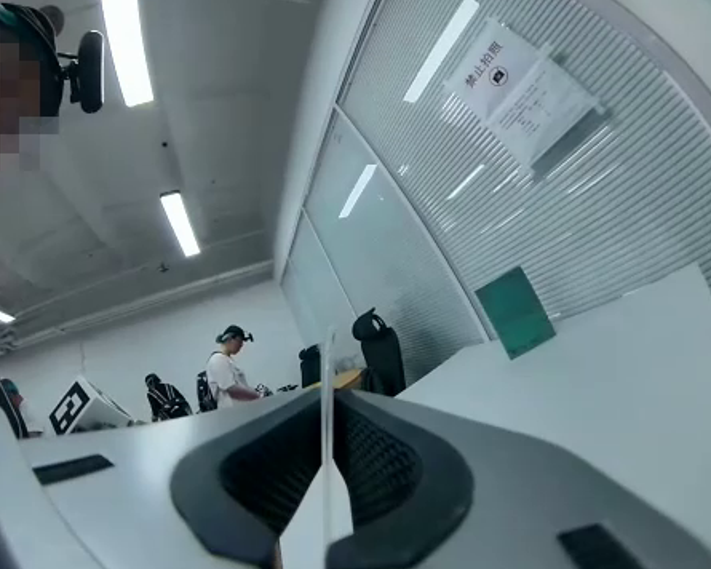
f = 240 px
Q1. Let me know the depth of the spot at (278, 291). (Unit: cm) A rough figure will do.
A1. 432 centimeters

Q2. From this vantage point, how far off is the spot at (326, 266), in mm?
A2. 2365 millimeters

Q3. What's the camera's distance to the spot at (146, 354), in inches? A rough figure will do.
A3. 122 inches

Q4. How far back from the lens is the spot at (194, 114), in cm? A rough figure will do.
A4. 192 centimeters

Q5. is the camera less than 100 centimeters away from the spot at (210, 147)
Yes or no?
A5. no

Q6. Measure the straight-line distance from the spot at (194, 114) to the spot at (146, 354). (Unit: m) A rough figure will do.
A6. 3.67 meters

